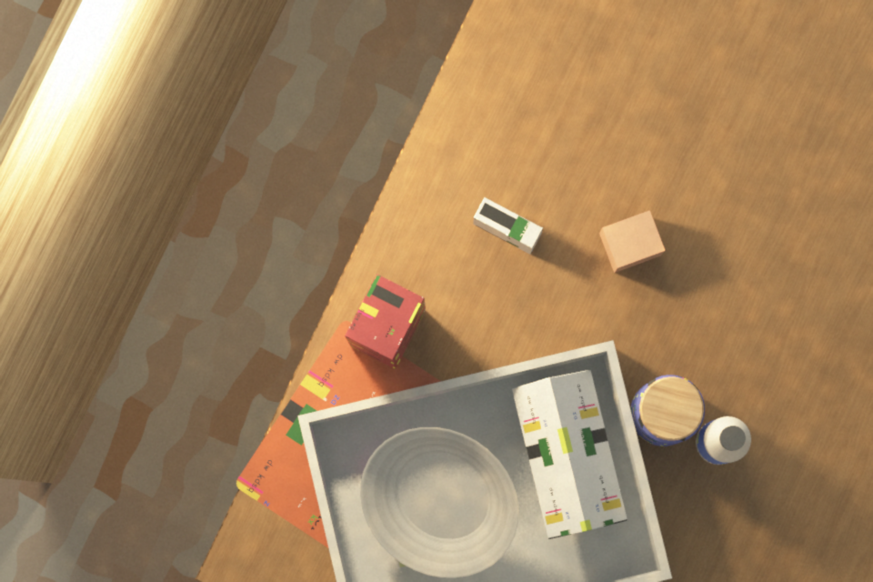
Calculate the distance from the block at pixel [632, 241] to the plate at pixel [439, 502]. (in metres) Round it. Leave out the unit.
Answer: 0.4
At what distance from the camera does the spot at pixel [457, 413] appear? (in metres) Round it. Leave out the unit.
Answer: 3.1
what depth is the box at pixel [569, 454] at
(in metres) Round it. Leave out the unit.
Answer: 3.0
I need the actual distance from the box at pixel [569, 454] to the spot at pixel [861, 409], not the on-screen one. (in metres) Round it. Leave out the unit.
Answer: 0.4
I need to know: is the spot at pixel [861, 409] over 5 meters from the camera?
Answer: No.
